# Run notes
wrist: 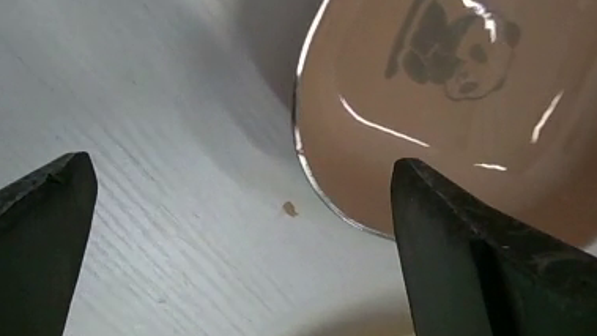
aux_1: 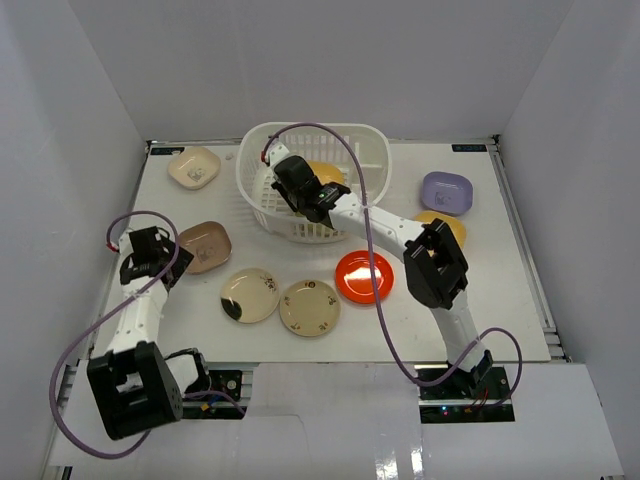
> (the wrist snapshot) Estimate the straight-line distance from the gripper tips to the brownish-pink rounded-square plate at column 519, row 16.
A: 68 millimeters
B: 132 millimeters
B
